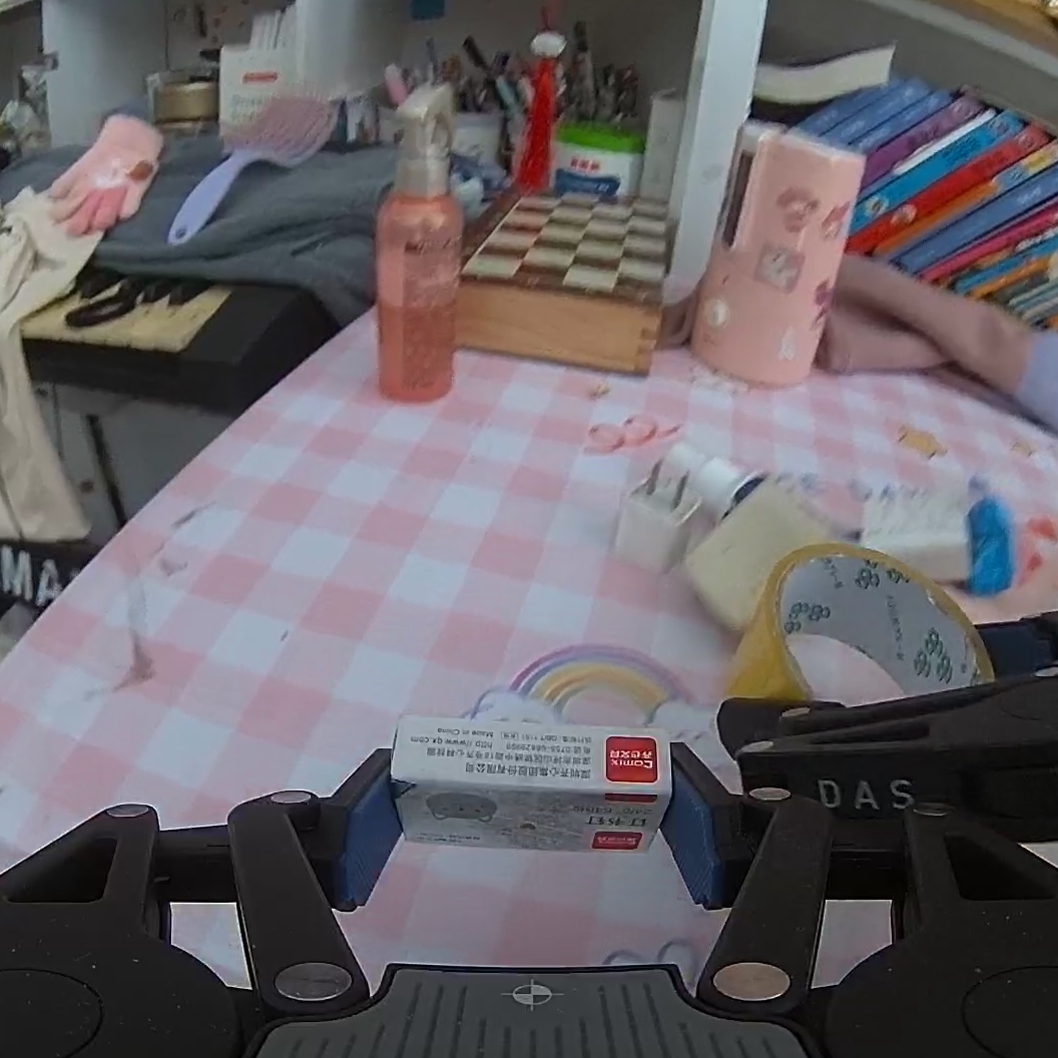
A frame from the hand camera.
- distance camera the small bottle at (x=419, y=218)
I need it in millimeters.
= 330
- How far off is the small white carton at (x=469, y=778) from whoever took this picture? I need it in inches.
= 5.0
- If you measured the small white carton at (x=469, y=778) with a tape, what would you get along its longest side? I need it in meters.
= 0.048
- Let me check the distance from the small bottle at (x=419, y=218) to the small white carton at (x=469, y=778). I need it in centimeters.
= 29.6
